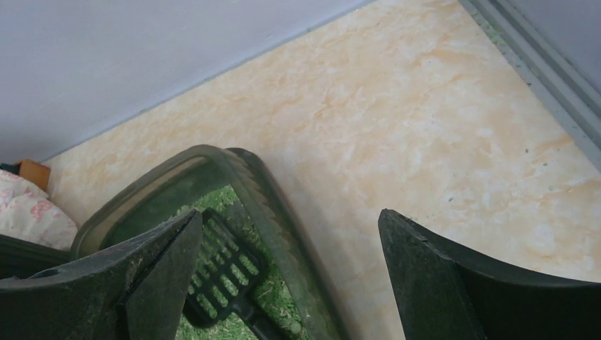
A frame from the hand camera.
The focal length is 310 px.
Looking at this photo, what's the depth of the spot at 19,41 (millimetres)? The camera is 477 mm from the spot at 19,41.
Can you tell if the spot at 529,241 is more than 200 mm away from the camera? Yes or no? Yes.
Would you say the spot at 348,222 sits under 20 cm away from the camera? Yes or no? No.
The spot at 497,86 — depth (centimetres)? It's about 35.9 cm away.
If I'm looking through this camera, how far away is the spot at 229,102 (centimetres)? It's roughly 52.0 cm from the lens.
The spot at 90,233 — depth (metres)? It's 0.340 m away.
